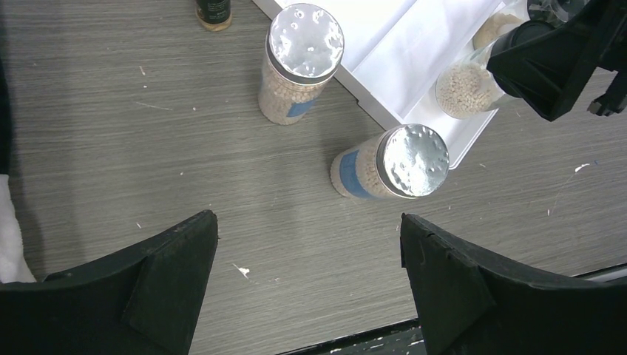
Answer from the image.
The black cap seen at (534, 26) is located 27 centimeters from the end effector's fingertips.
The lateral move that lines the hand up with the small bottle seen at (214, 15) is 10 centimeters left.
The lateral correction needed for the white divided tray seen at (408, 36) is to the right.
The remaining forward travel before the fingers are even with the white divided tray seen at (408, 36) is 32 centimeters.
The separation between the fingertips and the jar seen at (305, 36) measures 14 centimeters.
